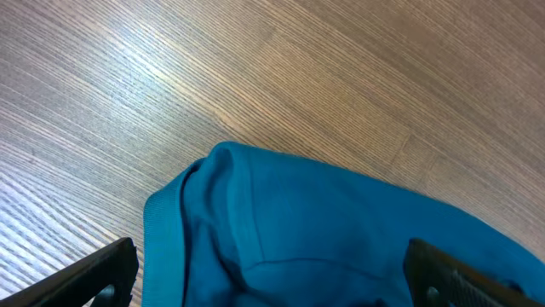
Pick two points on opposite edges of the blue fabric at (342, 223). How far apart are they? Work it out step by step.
Actual size ~ 32.3 cm
Edges: (144, 224), (483, 223)
Size in the image = sqrt((483 - 144)**2 + (224 - 223)**2) = 339 px
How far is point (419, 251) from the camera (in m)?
0.09
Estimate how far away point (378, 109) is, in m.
0.27
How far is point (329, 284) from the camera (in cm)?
25.0
